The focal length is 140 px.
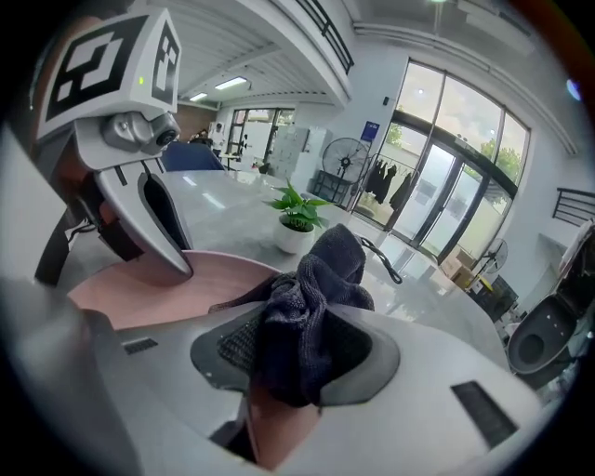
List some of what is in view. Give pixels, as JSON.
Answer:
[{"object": "bunched dark cloth", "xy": [314, 290]}]

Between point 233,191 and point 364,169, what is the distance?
2.97 metres

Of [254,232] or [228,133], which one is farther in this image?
[228,133]

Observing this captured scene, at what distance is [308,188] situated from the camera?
3.18 m

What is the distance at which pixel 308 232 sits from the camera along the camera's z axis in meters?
0.19

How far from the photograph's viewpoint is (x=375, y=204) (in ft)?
10.54

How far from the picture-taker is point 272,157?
347.6 centimetres

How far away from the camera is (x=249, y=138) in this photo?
4477mm

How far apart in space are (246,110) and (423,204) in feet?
21.23

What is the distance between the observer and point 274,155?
11.221 ft

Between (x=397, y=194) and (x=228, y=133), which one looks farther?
(x=228, y=133)

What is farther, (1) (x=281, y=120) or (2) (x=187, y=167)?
(1) (x=281, y=120)

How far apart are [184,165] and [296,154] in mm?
2990

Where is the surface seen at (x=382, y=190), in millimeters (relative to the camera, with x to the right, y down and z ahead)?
(1748, -906, 2547)

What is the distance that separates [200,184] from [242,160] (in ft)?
17.41

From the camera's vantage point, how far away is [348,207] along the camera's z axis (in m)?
3.09

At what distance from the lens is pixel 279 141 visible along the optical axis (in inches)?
127.00

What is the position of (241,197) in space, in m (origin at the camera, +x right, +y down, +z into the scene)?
(-0.149, -0.098, 0.354)
